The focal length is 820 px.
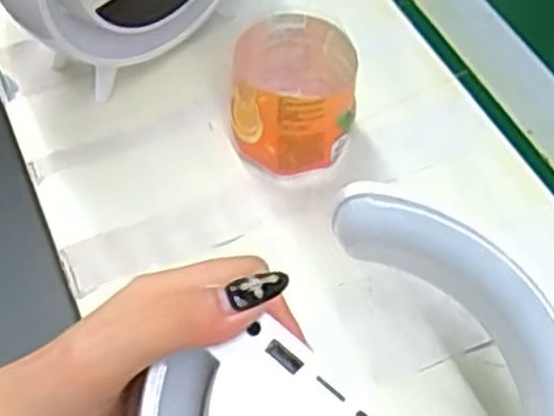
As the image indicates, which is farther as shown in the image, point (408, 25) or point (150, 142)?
point (408, 25)

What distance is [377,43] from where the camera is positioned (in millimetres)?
477

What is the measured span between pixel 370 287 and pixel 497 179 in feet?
0.32

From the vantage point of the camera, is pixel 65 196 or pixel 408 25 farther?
pixel 408 25

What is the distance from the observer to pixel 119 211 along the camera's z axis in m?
0.41

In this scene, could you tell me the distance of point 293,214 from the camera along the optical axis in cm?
40.7

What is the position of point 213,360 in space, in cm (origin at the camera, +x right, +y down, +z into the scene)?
(-2.1, 5.0, 27.2)

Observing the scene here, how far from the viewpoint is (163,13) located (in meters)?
0.44

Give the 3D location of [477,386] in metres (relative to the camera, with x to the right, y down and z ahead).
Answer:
(0.087, 0.077, 0.363)

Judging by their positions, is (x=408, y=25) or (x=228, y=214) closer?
(x=228, y=214)

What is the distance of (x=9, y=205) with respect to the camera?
1.27 m

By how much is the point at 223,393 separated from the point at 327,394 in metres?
0.03

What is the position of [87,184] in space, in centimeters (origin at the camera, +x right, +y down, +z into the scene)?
(-9.6, -1.2, 41.9)

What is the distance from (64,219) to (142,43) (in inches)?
4.11

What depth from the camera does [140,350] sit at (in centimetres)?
26.2

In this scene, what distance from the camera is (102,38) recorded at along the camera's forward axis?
0.42 meters

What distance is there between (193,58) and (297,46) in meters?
0.08

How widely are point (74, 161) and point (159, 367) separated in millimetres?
190

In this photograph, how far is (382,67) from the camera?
0.47m

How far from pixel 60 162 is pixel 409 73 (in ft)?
0.66

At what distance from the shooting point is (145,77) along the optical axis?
1.530 feet
